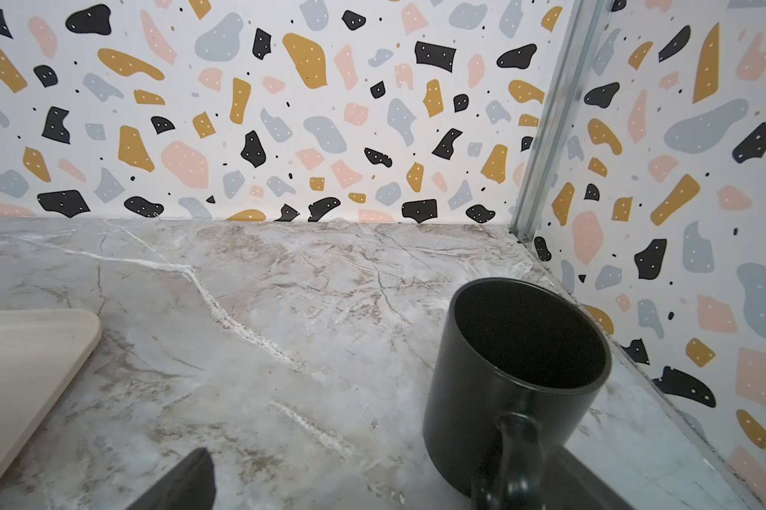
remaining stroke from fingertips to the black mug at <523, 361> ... 0.114 m
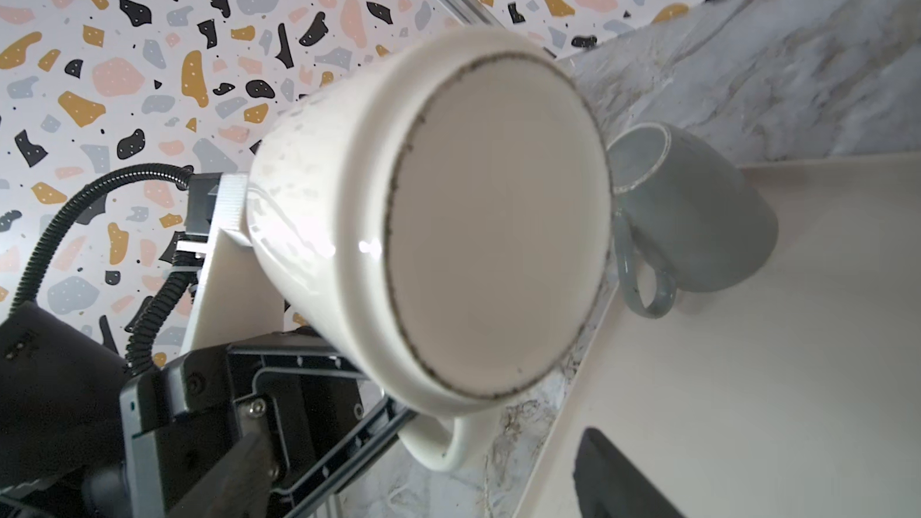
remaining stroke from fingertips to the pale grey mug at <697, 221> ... 0.153 m
